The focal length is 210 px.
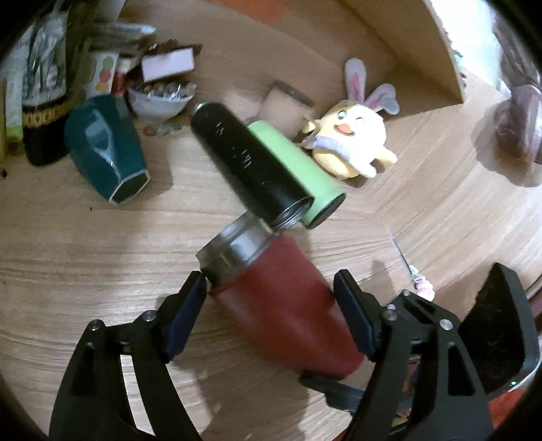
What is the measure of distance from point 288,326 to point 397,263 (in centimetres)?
35.0

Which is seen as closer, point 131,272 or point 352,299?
point 352,299

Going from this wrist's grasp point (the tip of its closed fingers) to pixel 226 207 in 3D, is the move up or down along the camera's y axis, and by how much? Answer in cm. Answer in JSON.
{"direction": "up", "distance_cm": 4.9}

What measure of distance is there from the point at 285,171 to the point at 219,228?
0.088 m

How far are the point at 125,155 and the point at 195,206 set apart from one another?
91 mm

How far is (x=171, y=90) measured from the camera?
221mm

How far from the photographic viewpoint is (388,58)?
347mm

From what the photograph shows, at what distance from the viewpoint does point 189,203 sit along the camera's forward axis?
0.202 meters

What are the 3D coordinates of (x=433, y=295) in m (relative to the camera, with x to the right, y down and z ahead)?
(0.339, 0.159, 0.314)

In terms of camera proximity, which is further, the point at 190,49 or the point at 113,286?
the point at 190,49

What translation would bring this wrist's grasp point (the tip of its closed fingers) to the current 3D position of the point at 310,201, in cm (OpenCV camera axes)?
(4.2, -5.4, 8.7)

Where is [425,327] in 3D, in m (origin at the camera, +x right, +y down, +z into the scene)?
(0.065, 0.045, 0.061)

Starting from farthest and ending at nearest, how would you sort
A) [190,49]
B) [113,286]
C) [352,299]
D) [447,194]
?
[447,194], [190,49], [113,286], [352,299]

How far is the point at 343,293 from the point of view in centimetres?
10.0

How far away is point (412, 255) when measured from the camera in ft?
1.239

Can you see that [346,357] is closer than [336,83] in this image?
Yes

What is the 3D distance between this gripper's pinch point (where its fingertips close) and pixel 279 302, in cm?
3.0

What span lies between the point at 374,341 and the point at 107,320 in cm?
15.4

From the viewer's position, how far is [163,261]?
14.9 cm

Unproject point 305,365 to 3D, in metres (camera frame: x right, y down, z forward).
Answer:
(0.021, 0.090, 0.104)

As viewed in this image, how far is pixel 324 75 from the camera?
0.371 m

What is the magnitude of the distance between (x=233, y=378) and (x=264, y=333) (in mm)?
56

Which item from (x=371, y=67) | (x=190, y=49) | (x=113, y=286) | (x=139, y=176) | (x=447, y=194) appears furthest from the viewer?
(x=371, y=67)

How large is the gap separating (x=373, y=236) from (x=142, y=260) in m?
0.379

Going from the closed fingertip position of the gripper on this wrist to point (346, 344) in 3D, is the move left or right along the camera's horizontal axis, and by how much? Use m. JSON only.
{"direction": "right", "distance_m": 0.047}

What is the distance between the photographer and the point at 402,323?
0.064 metres

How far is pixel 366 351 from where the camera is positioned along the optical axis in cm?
6.6
